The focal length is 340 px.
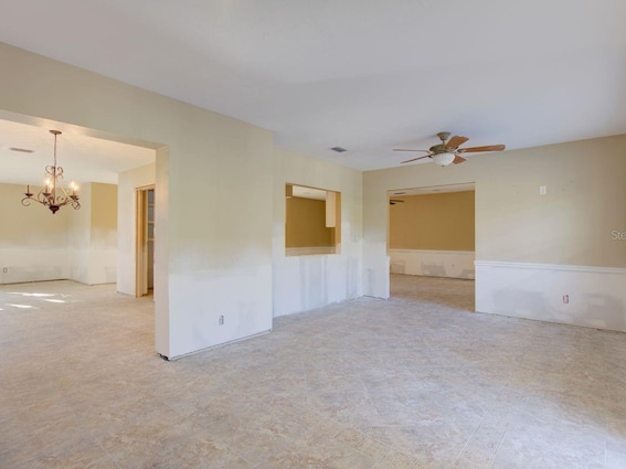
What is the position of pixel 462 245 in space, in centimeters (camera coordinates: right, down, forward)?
(446, 33, 1013)

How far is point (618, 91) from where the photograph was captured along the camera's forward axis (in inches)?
127

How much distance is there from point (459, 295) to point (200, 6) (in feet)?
23.0

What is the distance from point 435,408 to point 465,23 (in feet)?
8.80

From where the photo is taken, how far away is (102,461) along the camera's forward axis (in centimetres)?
189

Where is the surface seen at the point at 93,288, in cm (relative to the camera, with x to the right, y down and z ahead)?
(-512, 126, 779)

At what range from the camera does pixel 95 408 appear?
2.46 m

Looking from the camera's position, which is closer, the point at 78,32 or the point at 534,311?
the point at 78,32

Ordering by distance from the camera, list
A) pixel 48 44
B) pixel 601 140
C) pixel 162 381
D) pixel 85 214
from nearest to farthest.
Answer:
pixel 48 44, pixel 162 381, pixel 601 140, pixel 85 214

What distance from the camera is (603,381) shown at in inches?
117

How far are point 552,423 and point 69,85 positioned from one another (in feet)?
14.5

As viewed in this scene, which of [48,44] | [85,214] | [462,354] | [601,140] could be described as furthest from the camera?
[85,214]

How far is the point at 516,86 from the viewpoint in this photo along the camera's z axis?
10.3 feet

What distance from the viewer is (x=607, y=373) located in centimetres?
315

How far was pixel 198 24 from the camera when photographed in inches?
87.0

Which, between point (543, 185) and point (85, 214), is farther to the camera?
point (85, 214)

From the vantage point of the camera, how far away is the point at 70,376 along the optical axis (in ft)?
9.83

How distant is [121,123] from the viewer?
10.0 ft

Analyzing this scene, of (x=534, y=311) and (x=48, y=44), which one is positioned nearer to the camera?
(x=48, y=44)

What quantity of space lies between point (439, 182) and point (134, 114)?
16.2 ft

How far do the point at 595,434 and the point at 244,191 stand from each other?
3750mm

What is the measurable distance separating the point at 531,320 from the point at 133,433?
5.35m

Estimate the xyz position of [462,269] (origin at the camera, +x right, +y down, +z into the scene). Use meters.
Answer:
(4.43, 1.05, 10.05)
